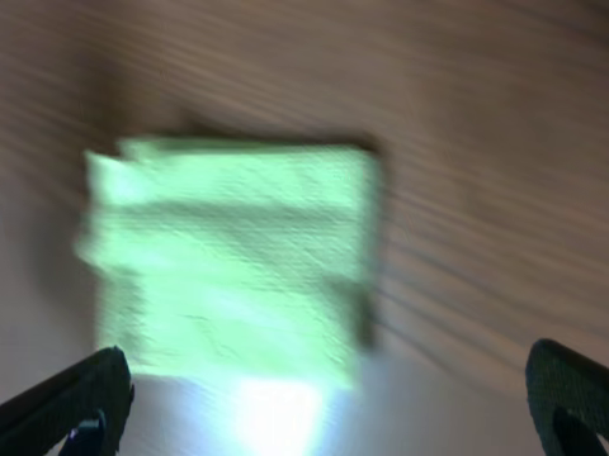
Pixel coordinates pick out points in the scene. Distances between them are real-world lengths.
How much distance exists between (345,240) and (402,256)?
0.04 meters

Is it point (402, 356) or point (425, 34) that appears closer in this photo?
point (425, 34)

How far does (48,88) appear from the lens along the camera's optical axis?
287 millimetres

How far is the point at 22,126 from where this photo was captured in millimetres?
298

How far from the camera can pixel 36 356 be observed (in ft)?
1.07

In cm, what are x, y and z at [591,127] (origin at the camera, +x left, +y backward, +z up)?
(-14.3, -19.7, 5.0)

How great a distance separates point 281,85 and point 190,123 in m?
0.06

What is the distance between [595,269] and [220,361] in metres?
0.21

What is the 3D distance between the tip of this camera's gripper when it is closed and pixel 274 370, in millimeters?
139

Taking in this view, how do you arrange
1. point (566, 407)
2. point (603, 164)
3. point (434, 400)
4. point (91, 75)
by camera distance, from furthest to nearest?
point (91, 75), point (434, 400), point (603, 164), point (566, 407)

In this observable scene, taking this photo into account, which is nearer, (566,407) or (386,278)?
(566,407)

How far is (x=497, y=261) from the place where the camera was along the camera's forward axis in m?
0.22

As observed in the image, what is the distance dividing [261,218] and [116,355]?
13.4 centimetres

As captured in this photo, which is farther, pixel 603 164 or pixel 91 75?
pixel 91 75

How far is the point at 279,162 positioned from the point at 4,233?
23.8cm

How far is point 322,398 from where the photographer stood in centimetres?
26.0

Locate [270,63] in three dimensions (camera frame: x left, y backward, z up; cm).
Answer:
(1.9, -23.9, 9.6)

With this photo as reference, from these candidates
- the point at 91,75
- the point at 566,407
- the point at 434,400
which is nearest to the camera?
the point at 566,407

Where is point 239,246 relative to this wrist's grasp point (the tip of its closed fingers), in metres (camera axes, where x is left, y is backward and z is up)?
(0.037, -0.123, 0.025)

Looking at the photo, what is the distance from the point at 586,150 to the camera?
0.20 m

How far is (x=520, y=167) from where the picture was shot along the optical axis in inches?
8.24

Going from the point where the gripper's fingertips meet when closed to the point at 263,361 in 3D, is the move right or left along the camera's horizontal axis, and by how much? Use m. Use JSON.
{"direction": "left", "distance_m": 0.025}

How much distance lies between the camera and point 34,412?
0.07m

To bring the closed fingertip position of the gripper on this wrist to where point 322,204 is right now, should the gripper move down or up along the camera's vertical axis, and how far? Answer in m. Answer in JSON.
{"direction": "up", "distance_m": 0.047}

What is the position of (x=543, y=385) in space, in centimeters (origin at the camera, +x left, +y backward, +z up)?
(-4.9, -8.2, -3.2)

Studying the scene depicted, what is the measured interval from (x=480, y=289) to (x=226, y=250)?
0.14 metres

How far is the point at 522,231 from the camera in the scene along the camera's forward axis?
21.3 cm
